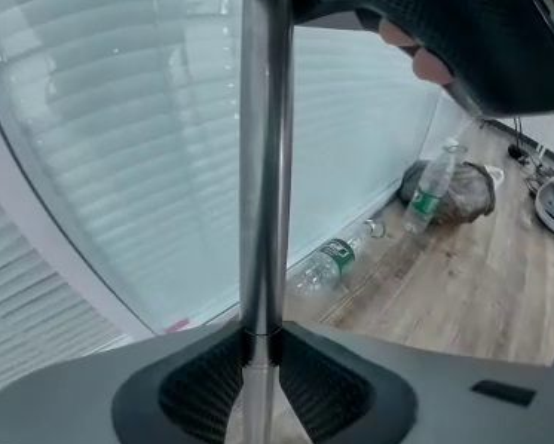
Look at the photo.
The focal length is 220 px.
Question: Camera distance of the pole near <263, 132>?
Answer: 7.8 centimeters

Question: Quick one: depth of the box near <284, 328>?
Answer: no box visible

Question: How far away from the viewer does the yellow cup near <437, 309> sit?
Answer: not in the image

Question: Which is closer to where the photo was taken from, the surface at <453, 162> or the surface at <404, 253>?
Answer: the surface at <453, 162>

Question: How far is the surface at <400, 202> from me, looking through this camera?
Answer: 84.4 centimeters

